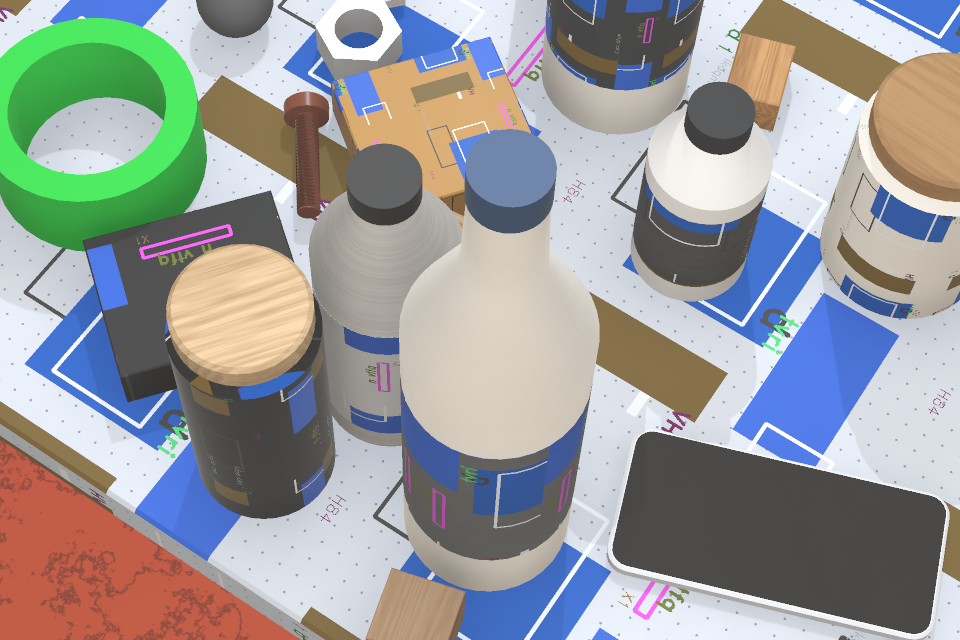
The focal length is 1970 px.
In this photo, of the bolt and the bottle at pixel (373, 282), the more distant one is the bolt.
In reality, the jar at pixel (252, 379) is 6.3 cm wide.
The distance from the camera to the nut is 102.5 cm.
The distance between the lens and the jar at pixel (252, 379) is 77.7 cm.
